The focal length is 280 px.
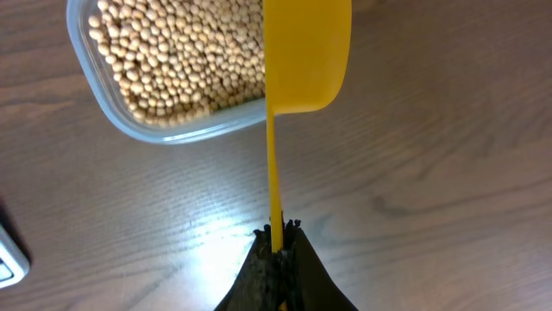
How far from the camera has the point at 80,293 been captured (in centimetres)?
28.1

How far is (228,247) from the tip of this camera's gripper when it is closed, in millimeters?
208

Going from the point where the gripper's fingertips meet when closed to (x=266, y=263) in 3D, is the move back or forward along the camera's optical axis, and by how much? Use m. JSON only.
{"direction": "back", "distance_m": 0.019}

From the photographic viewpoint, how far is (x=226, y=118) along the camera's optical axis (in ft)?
0.631

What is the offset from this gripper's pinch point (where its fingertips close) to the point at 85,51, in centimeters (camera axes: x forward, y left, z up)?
(7.6, 11.6, 9.8)

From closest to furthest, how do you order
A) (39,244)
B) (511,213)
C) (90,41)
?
(90,41), (39,244), (511,213)

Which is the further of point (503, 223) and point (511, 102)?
point (503, 223)

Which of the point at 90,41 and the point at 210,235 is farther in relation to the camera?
the point at 210,235

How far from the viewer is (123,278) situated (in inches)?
11.13

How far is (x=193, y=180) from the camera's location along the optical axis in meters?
0.270

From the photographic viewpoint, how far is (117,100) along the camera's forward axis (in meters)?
0.185

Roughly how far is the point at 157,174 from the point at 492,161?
13.76 inches

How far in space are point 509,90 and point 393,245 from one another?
20.1cm

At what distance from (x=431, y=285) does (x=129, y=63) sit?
382 mm

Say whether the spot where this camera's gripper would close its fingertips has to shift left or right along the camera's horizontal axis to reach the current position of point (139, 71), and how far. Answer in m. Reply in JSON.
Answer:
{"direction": "left", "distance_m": 0.093}

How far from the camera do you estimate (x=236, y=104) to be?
213mm

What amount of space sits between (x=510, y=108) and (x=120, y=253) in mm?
425

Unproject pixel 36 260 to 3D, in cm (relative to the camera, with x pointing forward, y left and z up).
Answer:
(26.9, 23.0, -10.3)

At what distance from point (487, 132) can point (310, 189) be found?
19.8 cm

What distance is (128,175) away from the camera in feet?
0.858

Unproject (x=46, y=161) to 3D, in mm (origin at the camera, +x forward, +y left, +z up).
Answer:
(251, 205, -7)

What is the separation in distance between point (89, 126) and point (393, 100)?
28.5cm

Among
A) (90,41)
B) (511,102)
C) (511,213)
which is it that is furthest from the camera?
(511,213)

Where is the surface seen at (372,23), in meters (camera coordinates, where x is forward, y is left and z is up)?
(0.256, -0.091, 0.120)

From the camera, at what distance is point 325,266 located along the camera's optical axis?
0.306 m

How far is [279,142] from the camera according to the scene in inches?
10.65

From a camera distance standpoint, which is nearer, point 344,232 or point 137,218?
point 137,218
